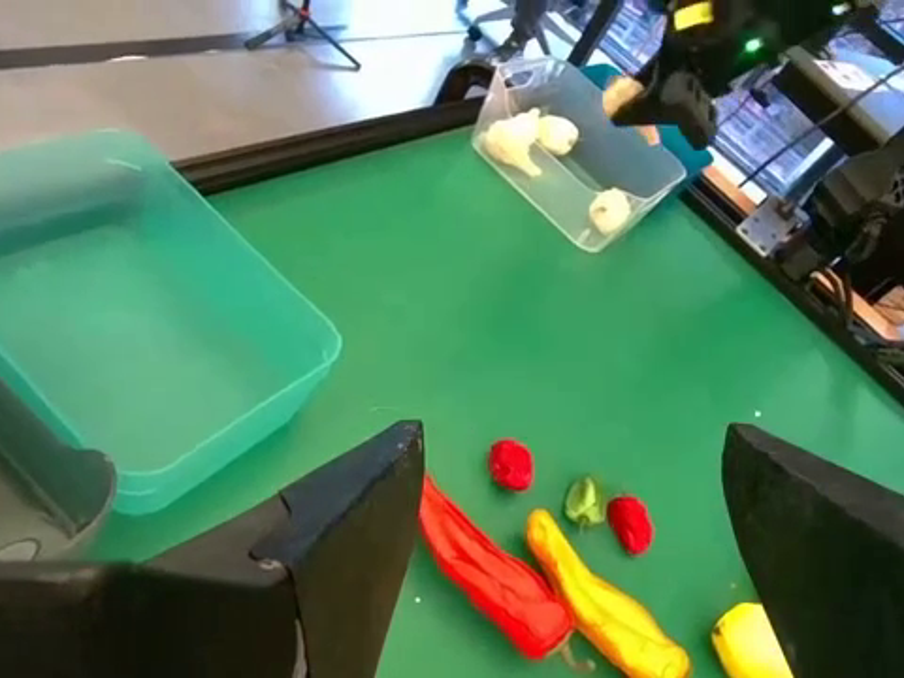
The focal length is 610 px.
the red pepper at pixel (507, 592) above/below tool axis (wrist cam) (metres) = 0.179 down
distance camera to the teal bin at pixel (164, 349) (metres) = 0.342
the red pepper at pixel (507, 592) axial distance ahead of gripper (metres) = 0.164
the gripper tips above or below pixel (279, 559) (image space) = above
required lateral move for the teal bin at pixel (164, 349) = left
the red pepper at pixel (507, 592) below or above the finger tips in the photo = below
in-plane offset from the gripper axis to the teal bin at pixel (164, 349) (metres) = 0.202 left / 0.063 down
